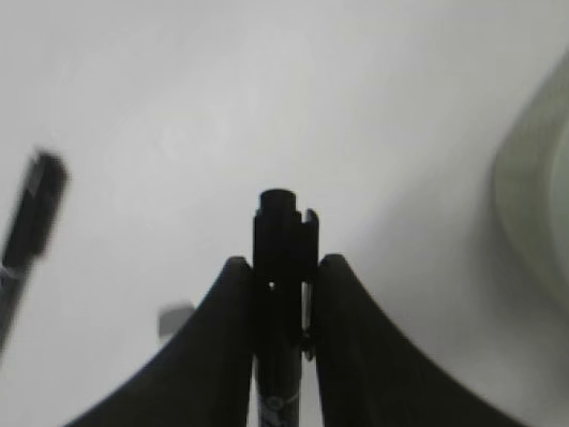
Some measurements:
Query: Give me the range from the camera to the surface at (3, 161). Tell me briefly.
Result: About 24.5 centimetres from the camera.
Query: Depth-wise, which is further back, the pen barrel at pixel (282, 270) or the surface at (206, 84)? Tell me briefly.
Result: Farther: the surface at (206, 84)
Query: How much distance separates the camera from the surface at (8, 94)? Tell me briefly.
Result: Somewhere near 24.3 centimetres.
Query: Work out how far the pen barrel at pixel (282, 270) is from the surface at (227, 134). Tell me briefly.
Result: About 12.9 centimetres apart.
